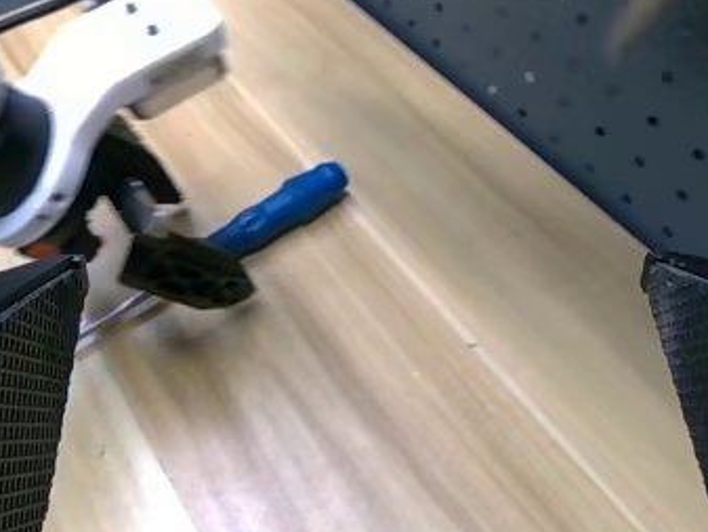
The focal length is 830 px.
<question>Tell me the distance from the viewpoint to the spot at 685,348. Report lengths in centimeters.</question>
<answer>approx. 10.0 cm</answer>
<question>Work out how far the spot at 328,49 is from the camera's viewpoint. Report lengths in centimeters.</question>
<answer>approx. 49.4 cm</answer>
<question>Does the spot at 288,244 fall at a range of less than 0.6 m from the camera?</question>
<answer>yep</answer>
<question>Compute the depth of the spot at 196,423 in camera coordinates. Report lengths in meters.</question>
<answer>approx. 0.344 m</answer>
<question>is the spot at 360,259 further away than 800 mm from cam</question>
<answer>nope</answer>
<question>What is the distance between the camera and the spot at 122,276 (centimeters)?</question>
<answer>approx. 32.3 cm</answer>
